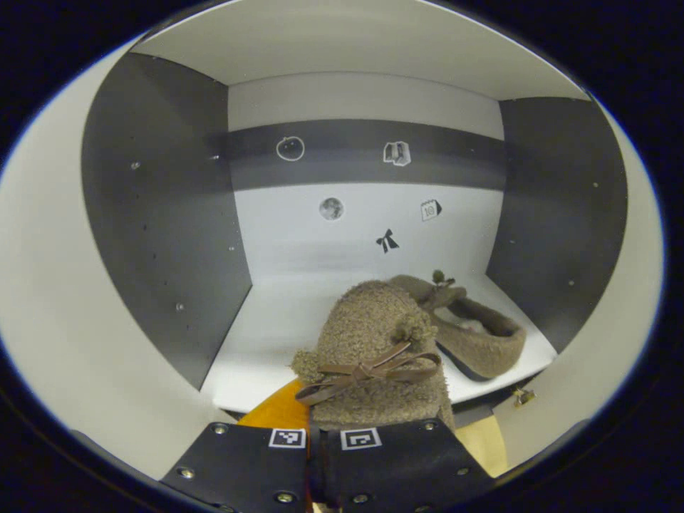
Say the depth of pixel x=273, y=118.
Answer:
10.2 inches
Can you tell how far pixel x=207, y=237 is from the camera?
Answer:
9.0 inches
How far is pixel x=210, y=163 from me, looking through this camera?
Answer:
8.8 inches
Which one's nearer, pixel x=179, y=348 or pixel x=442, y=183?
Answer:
Pixel x=179, y=348
